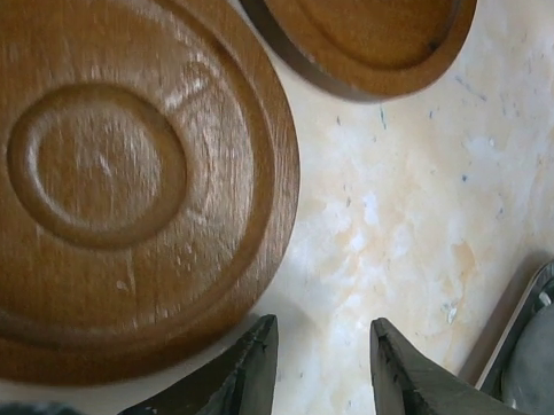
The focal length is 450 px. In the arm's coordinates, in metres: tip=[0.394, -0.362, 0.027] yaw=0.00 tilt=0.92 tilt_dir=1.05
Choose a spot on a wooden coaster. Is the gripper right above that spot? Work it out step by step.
Wooden coaster: pixel (124, 156)
Going straight down, the gripper lands at: (301, 322)
Error right in the picture ~ -0.059 m
Error up in the picture ~ 0.052 m
Picture right, in the arm's axes = (cos(yaw), sin(yaw)) = (cos(0.00), sin(0.00)) = (1.000, 0.000)
Picture up, in the arm's axes = (-sin(yaw), cos(yaw)) = (0.000, 1.000)
Move = error right * picture right + error up * picture up = -0.059 * (1.000, 0.000) + 0.052 * (0.000, 1.000) = (-0.059, 0.052) m
Target = tip + move = (0.394, -0.362) + (-0.059, 0.052) = (0.335, -0.310) m
Distance to move = sqrt((-0.059)**2 + 0.052**2) = 0.079 m
Lined up (within 0.02 m)? 0.079 >= 0.02, so no
